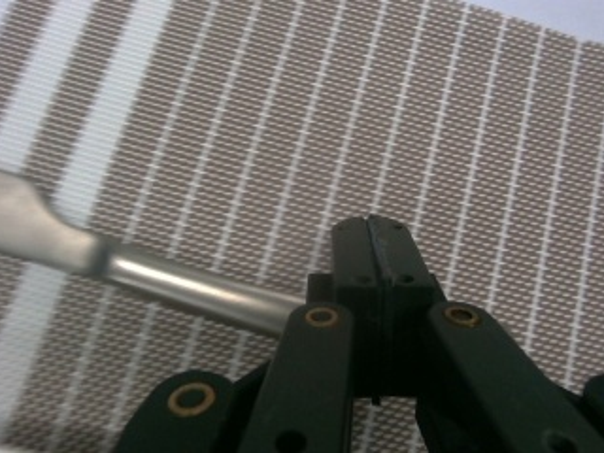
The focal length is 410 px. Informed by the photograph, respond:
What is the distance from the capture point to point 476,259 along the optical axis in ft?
0.379

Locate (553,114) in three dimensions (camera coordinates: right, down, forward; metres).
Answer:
(0.080, -0.036, 0.124)

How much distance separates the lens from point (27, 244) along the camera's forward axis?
11.3cm

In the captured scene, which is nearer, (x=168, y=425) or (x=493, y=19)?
(x=168, y=425)

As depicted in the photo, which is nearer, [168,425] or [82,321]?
[168,425]

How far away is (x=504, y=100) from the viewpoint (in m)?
0.125

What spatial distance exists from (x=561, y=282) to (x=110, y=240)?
12.8 cm

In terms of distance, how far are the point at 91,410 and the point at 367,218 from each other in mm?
87

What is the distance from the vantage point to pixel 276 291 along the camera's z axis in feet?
0.369

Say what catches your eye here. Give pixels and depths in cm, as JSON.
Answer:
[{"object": "striped mat", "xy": [495, 140], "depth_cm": 12.2}]

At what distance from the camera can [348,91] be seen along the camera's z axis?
0.124 m

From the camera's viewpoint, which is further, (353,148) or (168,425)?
(353,148)

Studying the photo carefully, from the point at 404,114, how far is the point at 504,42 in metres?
0.043

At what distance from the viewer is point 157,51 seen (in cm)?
12.5

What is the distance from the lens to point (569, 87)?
12.6 centimetres

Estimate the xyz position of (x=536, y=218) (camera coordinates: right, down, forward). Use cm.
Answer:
(7.0, -0.3, 11.8)

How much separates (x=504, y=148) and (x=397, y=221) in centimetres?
4.5

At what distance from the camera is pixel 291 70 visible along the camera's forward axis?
12.5 cm
